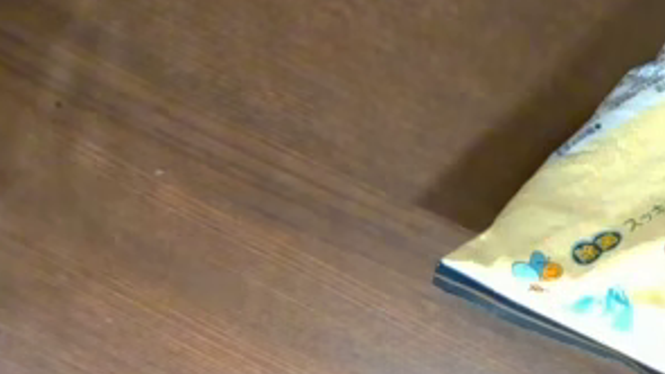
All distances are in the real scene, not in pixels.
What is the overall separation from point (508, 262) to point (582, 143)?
0.061m

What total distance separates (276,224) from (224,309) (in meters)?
0.045

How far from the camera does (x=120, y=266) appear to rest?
0.323m

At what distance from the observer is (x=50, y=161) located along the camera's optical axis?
0.313 meters

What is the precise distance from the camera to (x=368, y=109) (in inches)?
12.43

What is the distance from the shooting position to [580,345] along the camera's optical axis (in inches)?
12.28

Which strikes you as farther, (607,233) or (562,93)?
(562,93)

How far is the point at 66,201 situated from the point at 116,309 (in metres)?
0.053

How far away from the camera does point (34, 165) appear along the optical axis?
31.3 centimetres

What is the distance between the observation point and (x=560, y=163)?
305mm

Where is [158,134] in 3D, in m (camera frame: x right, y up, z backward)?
(-0.075, 0.023, -0.313)

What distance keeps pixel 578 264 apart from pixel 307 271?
0.114 meters

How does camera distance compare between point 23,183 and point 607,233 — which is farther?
point 23,183

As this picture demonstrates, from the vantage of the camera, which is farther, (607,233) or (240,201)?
(240,201)

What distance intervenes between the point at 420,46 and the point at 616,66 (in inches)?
3.39

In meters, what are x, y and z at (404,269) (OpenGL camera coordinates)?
(0.032, -0.036, -0.329)

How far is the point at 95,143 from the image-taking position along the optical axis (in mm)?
312

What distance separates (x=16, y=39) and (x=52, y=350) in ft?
0.452

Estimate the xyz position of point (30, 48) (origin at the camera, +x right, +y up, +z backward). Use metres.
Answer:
(-0.128, 0.059, -0.304)

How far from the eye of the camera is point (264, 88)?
1.023ft

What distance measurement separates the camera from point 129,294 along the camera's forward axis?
32.5cm
